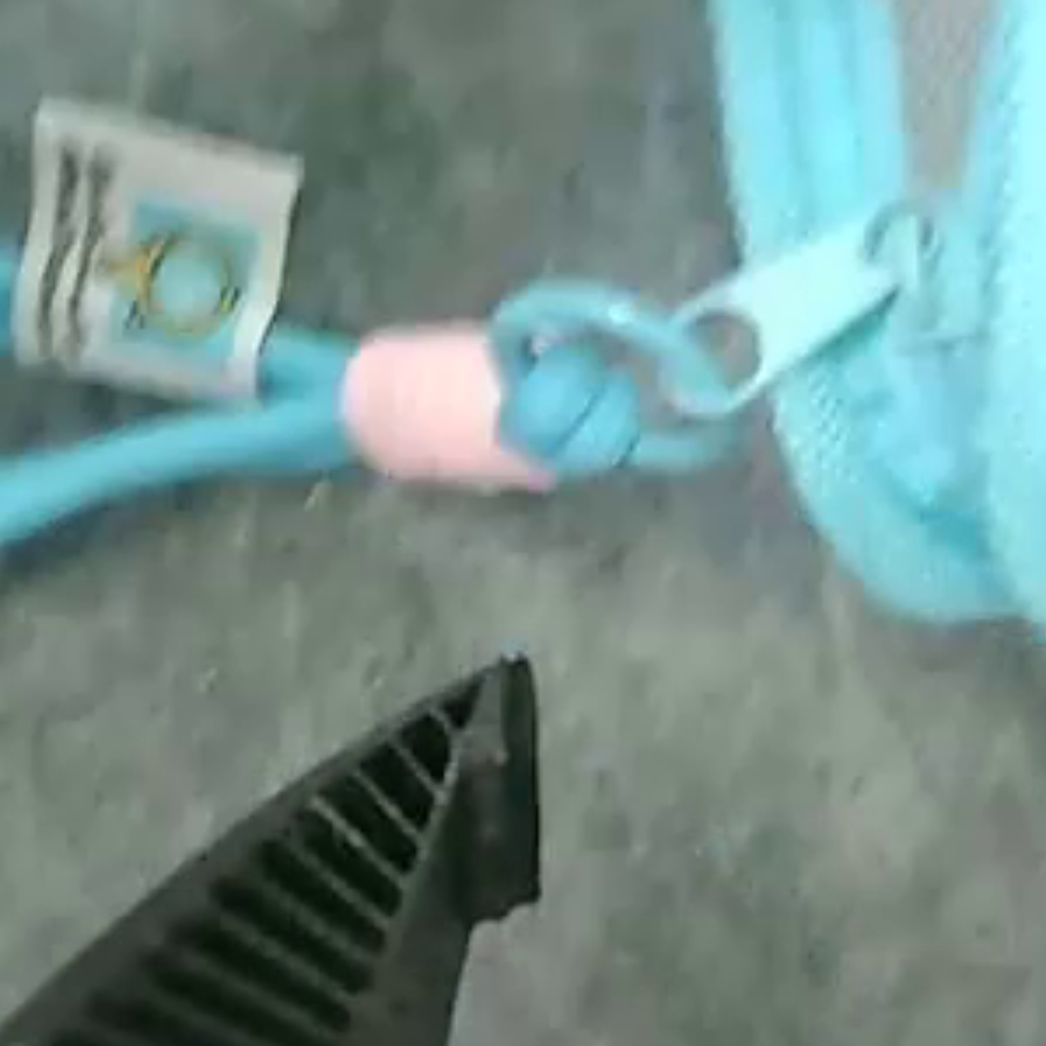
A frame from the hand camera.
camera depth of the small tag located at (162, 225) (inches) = 7.6
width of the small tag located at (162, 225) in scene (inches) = 1.2
